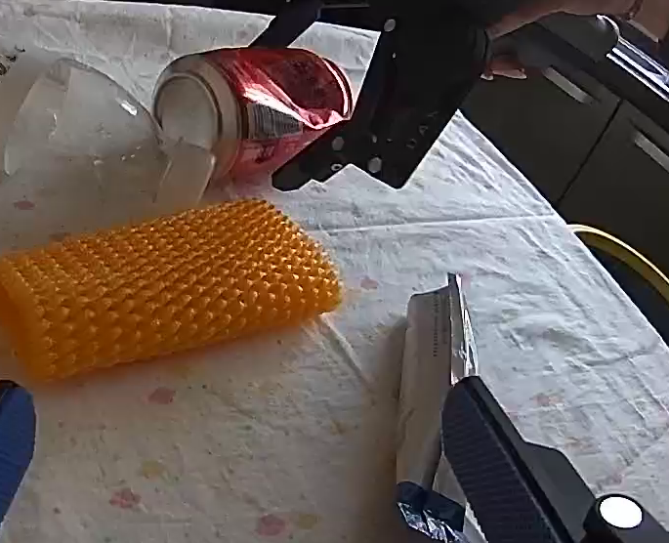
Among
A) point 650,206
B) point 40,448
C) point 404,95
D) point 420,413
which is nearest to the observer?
point 40,448

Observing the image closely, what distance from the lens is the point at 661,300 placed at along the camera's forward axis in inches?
23.79

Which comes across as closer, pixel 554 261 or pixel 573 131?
pixel 554 261

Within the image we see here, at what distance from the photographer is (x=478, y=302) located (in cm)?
33.2

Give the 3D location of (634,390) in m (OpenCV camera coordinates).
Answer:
(0.190, 0.075, 0.339)

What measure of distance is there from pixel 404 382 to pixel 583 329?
0.564 ft

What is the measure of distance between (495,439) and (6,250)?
0.20 m

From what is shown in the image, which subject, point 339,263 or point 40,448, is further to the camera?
point 339,263

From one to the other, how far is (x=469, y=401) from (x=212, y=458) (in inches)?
4.56

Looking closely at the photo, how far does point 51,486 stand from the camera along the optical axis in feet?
0.53

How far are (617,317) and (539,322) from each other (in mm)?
96

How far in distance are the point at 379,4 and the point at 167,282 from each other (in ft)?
0.45

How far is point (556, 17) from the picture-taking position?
0.937 feet

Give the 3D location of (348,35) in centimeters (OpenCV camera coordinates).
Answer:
(1.7, -21.5, 52.4)

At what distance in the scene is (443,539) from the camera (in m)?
0.20

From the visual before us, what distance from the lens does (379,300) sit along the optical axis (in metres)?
0.30

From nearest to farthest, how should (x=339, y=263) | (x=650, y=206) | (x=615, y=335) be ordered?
1. (x=339, y=263)
2. (x=615, y=335)
3. (x=650, y=206)

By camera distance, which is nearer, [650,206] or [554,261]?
[554,261]

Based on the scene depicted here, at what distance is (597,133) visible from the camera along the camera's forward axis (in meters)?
0.89

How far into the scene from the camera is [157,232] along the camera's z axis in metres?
0.23

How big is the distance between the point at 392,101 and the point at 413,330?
0.333 ft

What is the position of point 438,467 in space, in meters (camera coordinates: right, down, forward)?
(0.040, 0.072, 0.212)

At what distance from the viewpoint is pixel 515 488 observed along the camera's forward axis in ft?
0.30
